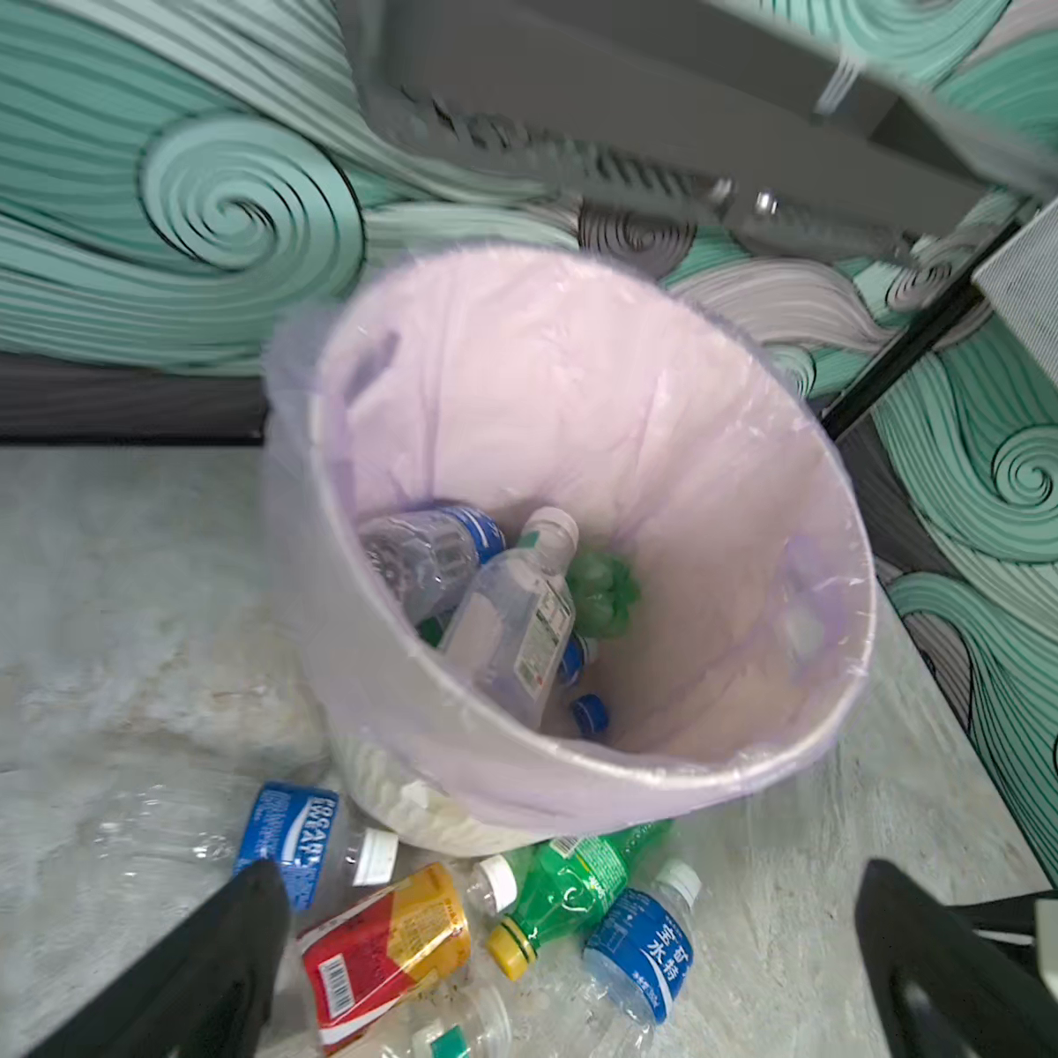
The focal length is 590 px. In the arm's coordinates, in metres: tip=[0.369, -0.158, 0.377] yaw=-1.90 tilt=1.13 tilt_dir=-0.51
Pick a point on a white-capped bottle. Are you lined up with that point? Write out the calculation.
White-capped bottle: pixel (510, 629)
Going straight down, the gripper lands at: (368, 978)
Gap right in the image ≈ 0.045 m
Gap up in the image ≈ 0.160 m
Image right, in the arm's axes = (cos(yaw), sin(yaw)) = (cos(-1.90), sin(-1.90)) = (-0.323, -0.946)
Image up, in the arm's axes = (-sin(yaw), cos(yaw)) = (0.946, -0.323)
Move = gap right × image right + gap up × image up = 0.045 × (-0.323, -0.946) + 0.160 × (0.946, -0.323) = (0.137, -0.094) m
Target = tip + move = (0.369, -0.158) + (0.137, -0.094) = (0.506, -0.252) m
Distance to move = √(0.137² + (-0.094)²) = 0.166 m
Lined up (within 0.02 m)? 0.166 ≥ 0.02, so no
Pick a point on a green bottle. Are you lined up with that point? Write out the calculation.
Green bottle: pixel (580, 868)
Going straight down, the gripper lands at: (368, 978)
Gap right in the image ≈ 0.128 m
Gap up in the image ≈ 0.058 m
Image right, in the arm's axes = (cos(yaw), sin(yaw)) = (cos(-1.90), sin(-1.90)) = (-0.323, -0.946)
Image up, in the arm's axes = (-sin(yaw), cos(yaw)) = (0.946, -0.323)
Move = gap right × image right + gap up × image up = 0.128 × (-0.323, -0.946) + 0.058 × (0.946, -0.323) = (0.014, -0.140) m
Target = tip + move = (0.369, -0.158) + (0.014, -0.140) = (0.383, -0.298) m
Distance to move = √(0.014² + (-0.140)²) = 0.141 m
Lined up (within 0.02 m)? 0.141 ≥ 0.02, so no
